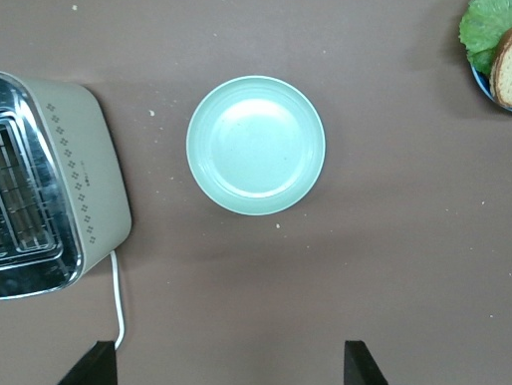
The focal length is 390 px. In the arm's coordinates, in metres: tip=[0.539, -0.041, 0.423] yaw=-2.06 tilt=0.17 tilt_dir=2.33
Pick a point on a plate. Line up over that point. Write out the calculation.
Plate: pixel (256, 141)
Going straight down, the gripper lands at: (265, 172)
Offset right in the image ≈ -0.012 m
Offset up in the image ≈ 0.046 m
Image right, in the arm's axes = (cos(yaw), sin(yaw)) = (cos(-2.06), sin(-2.06)) = (-0.470, -0.883)
Image up, in the arm's axes = (-sin(yaw), cos(yaw)) = (0.883, -0.470)
Move = offset right × image right + offset up × image up = -0.012 × (-0.470, -0.883) + 0.046 × (0.883, -0.470) = (0.046, -0.011) m
Target = tip + move = (0.539, -0.041) + (0.046, -0.011) = (0.585, -0.052) m
Distance to move = √(0.046² + (-0.011)²) = 0.047 m
Lined up before the move (within 0.02 m)? 0.047 ≥ 0.02, so no
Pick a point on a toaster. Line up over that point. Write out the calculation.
Toaster: pixel (32, 207)
Going straight down, the gripper lands at: (265, 172)
Offset right in the image ≈ -0.265 m
Offset up in the image ≈ -0.012 m
Image right, in the arm's axes = (cos(yaw), sin(yaw)) = (cos(-2.06), sin(-2.06)) = (-0.470, -0.883)
Image up, in the arm's axes = (-sin(yaw), cos(yaw)) = (0.883, -0.470)
Move = offset right × image right + offset up × image up = -0.265 × (-0.470, -0.883) + (-0.012) × (0.883, -0.470) = (0.114, 0.240) m
Target = tip + move = (0.539, -0.041) + (0.114, 0.240) = (0.653, 0.199) m
Distance to move = √(0.114² + 0.240²) = 0.266 m
Lined up before the move (within 0.02 m)? 0.266 ≥ 0.02, so no
